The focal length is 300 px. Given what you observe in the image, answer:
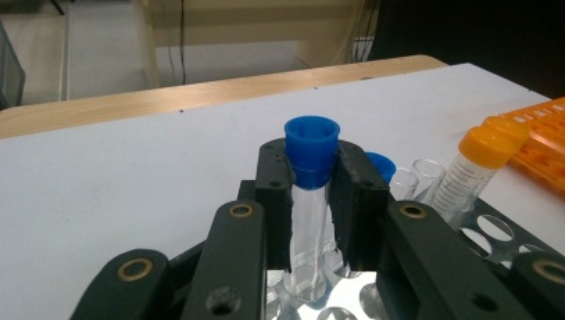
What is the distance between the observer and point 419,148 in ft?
1.190

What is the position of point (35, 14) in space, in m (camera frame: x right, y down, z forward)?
(-2.182, -1.289, 2.610)

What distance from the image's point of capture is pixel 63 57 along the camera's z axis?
198.0 cm

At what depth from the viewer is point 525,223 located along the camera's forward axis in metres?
0.285

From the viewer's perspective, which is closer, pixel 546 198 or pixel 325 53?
pixel 546 198

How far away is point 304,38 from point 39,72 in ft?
5.272

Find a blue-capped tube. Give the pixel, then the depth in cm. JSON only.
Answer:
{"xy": [311, 155], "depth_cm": 9.7}

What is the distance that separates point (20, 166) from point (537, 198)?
50.2 cm

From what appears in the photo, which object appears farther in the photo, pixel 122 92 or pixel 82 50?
pixel 82 50

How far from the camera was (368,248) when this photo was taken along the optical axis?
0.084 m

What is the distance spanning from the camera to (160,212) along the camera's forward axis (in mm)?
241

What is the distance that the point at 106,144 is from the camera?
0.298 m

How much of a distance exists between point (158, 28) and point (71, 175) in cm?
132.8

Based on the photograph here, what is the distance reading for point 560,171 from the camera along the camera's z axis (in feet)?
1.027

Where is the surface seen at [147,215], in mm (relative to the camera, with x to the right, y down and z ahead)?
(-107, 44, 238)

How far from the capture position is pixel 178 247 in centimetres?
21.9

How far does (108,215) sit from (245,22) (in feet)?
4.964

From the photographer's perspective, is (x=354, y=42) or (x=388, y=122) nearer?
(x=388, y=122)
